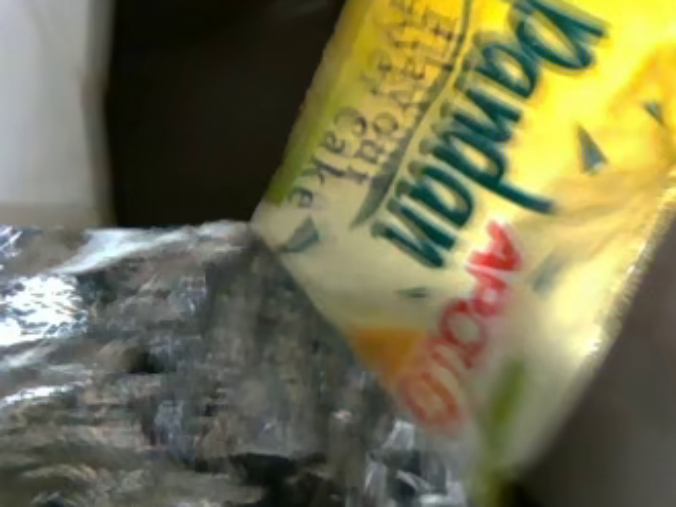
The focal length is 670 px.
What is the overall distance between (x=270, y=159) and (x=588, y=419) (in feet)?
0.214

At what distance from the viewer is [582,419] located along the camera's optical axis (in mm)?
98

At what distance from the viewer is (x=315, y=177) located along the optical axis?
0.099m

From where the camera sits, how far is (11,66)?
9.9 centimetres

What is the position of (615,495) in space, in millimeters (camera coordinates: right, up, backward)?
(42, -37, -95)

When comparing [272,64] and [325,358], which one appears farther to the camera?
[272,64]

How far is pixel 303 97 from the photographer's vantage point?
0.369ft

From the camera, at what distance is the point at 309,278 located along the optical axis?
100 mm

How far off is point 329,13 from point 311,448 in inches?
2.88

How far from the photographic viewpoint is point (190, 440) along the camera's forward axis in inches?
3.54

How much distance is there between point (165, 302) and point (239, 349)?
0.039ft

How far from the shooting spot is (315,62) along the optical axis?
0.115m

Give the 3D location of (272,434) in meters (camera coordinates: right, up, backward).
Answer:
(-0.009, -0.025, -0.091)

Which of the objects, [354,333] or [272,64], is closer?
[354,333]

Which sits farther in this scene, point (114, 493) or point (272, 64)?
point (272, 64)

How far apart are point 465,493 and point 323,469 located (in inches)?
0.79

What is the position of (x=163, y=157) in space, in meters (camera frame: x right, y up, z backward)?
(-0.028, 0.016, -0.113)

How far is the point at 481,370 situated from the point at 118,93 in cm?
7.5

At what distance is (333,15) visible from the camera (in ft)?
0.385

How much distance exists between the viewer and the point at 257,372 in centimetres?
9.2
